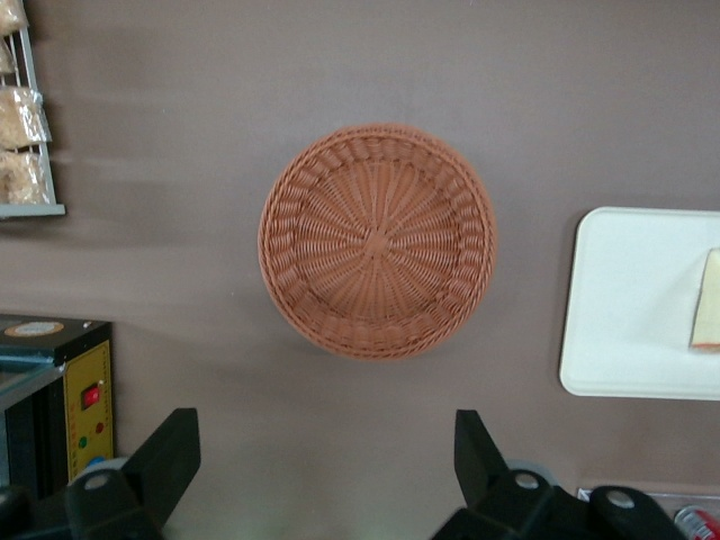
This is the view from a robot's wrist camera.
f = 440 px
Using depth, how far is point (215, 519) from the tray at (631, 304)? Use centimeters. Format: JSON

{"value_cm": 69.2}

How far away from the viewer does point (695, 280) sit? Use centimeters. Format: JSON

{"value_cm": 59.8}

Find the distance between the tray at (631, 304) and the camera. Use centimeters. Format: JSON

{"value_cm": 60.5}

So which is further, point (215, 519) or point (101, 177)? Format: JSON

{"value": "point (215, 519)"}

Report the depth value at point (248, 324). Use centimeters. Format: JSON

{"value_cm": 61.4}

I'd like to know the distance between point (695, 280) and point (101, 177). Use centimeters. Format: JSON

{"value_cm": 82.1}

